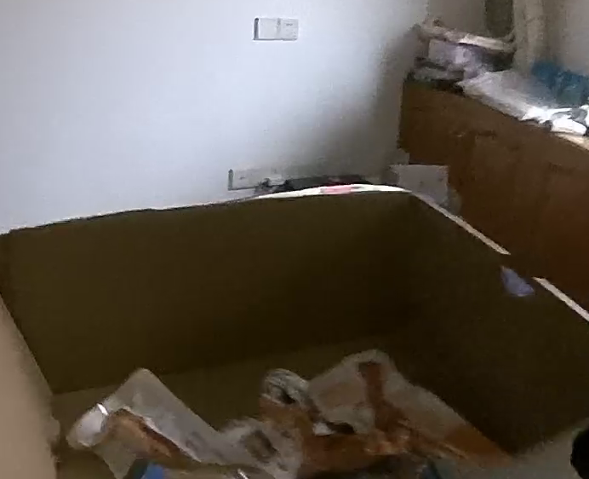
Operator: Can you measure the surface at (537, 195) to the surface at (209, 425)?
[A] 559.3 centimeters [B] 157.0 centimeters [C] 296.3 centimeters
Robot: B
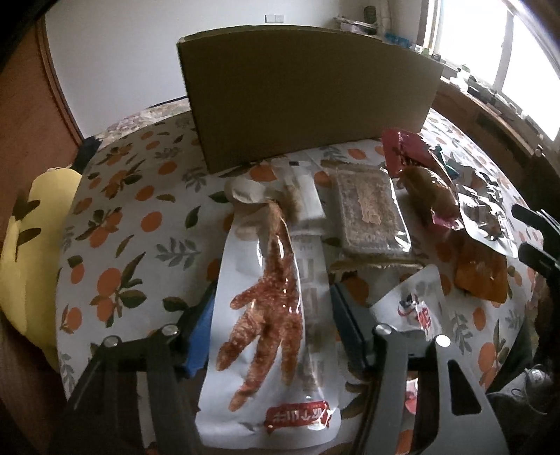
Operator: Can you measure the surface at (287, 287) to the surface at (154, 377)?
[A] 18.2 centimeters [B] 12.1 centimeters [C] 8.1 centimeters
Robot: C
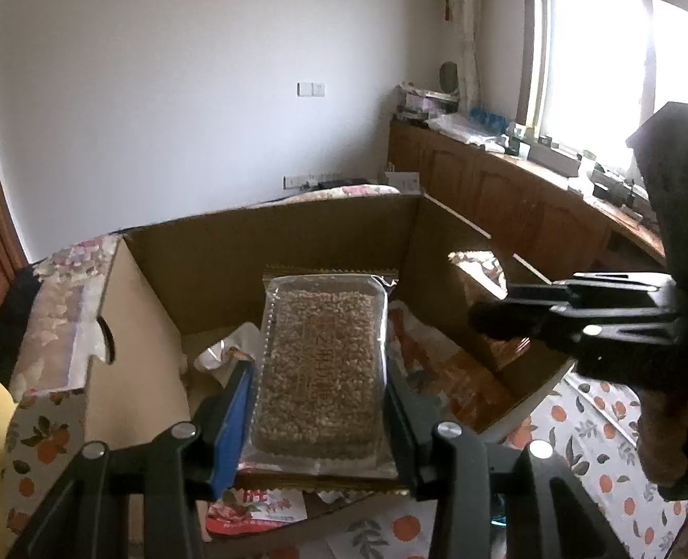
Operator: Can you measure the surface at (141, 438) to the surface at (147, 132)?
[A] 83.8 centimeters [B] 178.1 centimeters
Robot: B
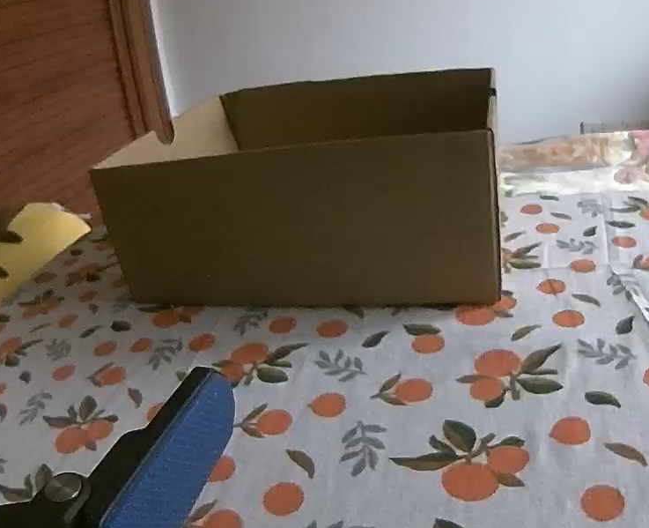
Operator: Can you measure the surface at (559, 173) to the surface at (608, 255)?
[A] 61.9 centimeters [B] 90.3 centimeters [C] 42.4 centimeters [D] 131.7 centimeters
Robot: B
